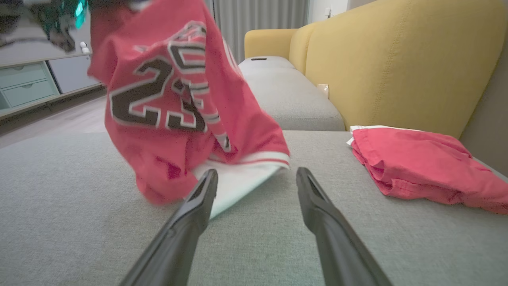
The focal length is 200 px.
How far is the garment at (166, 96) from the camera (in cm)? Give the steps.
Physical span ≈ 14.0 cm
Endpoints: (105, 117), (240, 72)
Span in the image = √((240 − 105)² + (117 − 72)²) = 142 px
Depth = focal length × physical span / span in the image = 200 × 14.0 / 142 = 19.7 cm
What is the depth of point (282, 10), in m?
3.079
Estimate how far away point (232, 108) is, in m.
0.228
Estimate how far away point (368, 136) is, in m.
0.315
